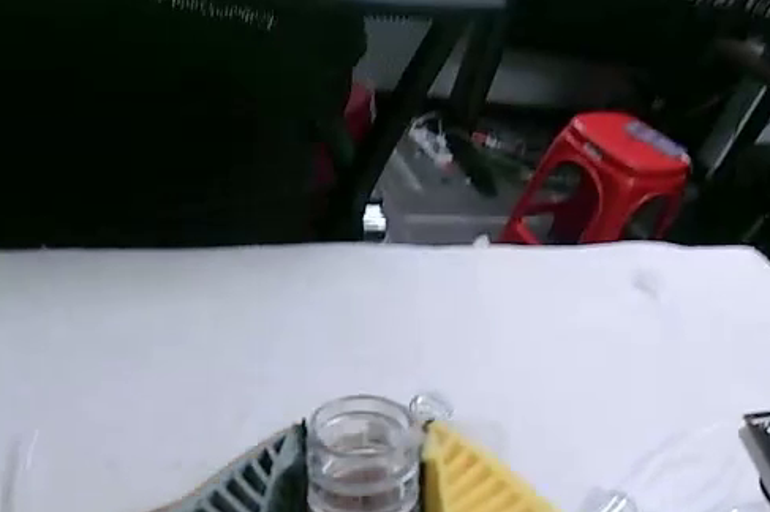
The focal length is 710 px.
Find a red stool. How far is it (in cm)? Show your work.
Pixel: (631, 171)
Endpoints: (531, 179), (686, 175)
Span in pixels = sqrt((686 - 531)^2 + (179 - 175)^2) = 155 px
True span ≈ 31.7 cm
Depth = focal length * true span / span in pixels = 710 * 31.7 / 155 = 145.2 cm
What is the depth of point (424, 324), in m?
0.462
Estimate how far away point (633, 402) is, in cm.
45.5
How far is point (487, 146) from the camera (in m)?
1.975
